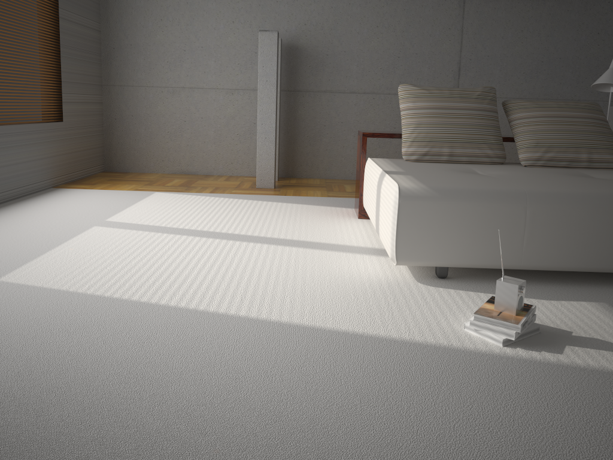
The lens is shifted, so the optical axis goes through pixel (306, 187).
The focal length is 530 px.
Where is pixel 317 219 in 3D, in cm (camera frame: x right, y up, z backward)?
(9, -26, -432)

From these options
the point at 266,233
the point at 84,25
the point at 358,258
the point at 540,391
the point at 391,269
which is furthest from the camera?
the point at 84,25

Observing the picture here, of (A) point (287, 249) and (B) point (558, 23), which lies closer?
(A) point (287, 249)

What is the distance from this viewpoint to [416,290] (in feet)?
8.90

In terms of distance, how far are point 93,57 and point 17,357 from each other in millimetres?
5169

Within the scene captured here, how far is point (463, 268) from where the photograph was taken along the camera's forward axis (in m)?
3.11

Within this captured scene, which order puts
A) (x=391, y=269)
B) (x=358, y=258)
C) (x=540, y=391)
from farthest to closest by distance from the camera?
(x=358, y=258)
(x=391, y=269)
(x=540, y=391)

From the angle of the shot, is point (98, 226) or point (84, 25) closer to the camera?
point (98, 226)

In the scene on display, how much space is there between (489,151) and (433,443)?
288 cm

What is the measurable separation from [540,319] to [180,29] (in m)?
5.50

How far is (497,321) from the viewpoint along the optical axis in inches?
83.4

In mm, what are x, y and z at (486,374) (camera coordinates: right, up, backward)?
(636, -659, -1865)

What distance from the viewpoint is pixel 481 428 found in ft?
5.07

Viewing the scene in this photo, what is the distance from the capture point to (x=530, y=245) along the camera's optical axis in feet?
9.13

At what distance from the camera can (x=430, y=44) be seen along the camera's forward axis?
6.50 metres

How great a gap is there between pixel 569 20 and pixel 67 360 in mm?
6651

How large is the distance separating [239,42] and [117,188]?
236cm

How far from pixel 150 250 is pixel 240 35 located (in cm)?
395

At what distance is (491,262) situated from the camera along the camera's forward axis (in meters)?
2.80

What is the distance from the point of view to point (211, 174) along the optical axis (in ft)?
22.2

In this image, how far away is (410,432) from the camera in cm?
152

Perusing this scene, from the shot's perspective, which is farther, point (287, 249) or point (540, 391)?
point (287, 249)

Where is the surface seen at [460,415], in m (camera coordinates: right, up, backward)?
(0.47, -0.69, -1.61)
